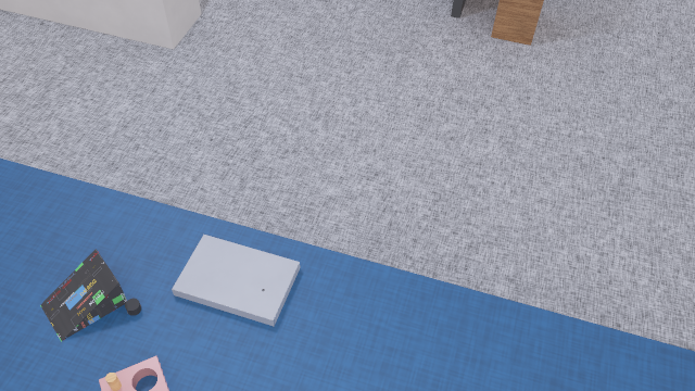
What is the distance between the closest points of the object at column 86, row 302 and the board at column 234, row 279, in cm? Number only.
5.7
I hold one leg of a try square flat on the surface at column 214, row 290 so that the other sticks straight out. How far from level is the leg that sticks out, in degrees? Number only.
90
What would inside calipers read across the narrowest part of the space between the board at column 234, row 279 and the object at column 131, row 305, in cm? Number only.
4.1
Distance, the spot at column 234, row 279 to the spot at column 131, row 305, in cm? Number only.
12.8
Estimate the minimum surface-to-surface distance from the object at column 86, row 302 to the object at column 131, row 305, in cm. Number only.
0.6
